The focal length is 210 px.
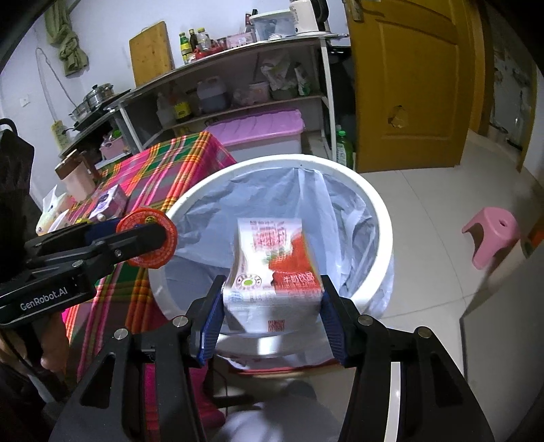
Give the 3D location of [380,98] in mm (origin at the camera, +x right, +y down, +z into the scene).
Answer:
(502, -594, 717)

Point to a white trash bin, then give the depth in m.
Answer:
(380,211), 0.173 m

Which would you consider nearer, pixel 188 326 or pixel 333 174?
pixel 188 326

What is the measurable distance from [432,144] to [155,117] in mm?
1675

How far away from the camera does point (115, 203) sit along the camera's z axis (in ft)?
0.870

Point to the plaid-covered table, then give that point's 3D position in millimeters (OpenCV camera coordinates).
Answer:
[163,170], at (-205, -112, 353)

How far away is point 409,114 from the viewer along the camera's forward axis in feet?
2.464

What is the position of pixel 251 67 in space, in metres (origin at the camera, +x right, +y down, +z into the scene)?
(-0.116, -0.961, 0.975)

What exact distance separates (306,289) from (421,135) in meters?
1.201

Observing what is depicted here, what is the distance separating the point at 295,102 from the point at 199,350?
125.5cm

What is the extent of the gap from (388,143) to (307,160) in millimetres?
908

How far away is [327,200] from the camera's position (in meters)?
0.257

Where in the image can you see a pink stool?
(489,231)

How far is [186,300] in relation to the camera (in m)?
0.187

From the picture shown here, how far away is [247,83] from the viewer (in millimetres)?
1042

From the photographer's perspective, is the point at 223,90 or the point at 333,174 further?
the point at 223,90

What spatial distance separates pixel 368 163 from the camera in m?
0.978

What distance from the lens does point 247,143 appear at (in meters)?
0.846

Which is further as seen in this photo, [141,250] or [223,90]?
[223,90]

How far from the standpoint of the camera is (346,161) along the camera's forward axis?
0.982 m
